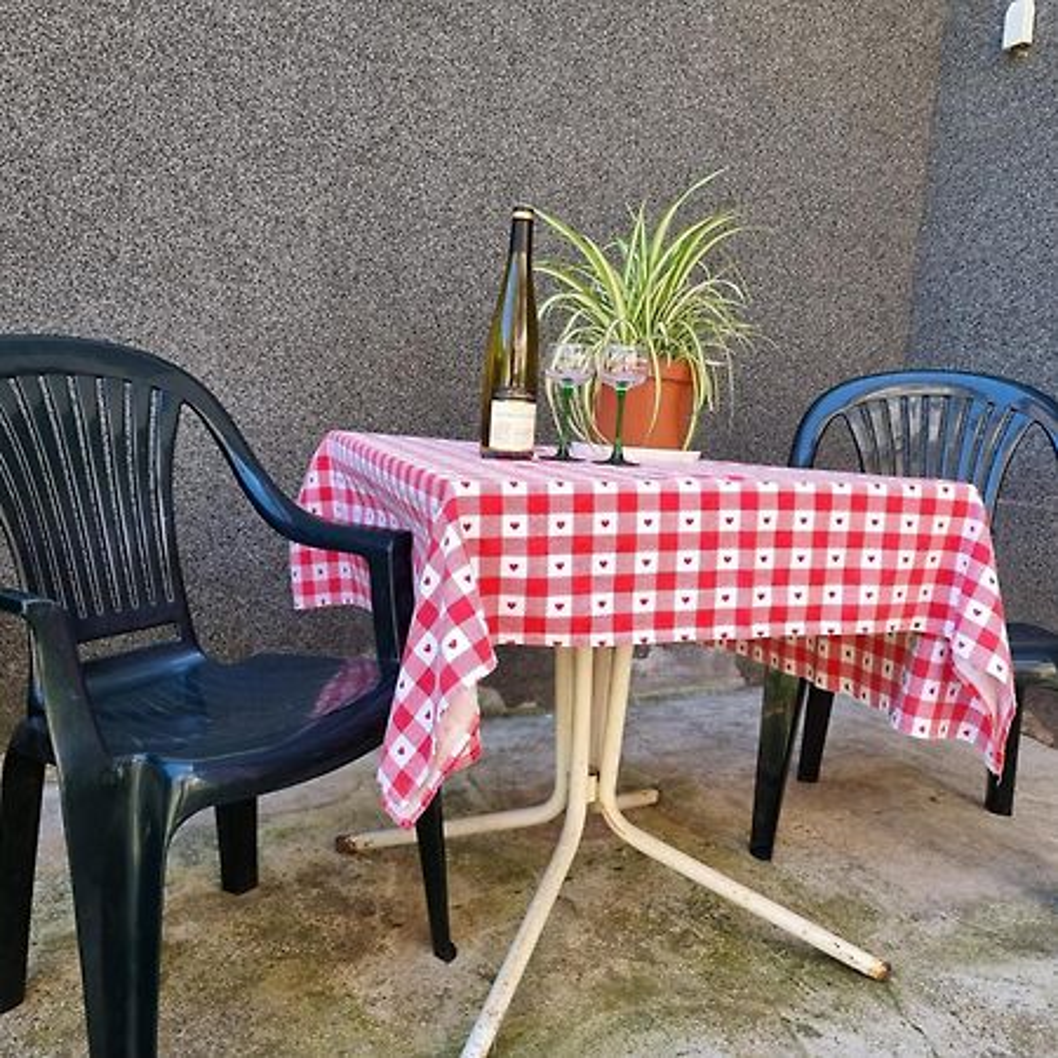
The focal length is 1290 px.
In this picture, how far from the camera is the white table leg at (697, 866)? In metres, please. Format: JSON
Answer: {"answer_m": 1.82}
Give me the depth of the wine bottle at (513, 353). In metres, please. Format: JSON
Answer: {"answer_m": 1.81}
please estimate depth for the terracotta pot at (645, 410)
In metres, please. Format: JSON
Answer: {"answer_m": 1.83}
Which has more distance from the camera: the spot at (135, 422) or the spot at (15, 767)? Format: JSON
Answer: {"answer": "spot at (135, 422)"}
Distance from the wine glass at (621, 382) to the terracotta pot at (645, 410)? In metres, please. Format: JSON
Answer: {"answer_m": 0.12}
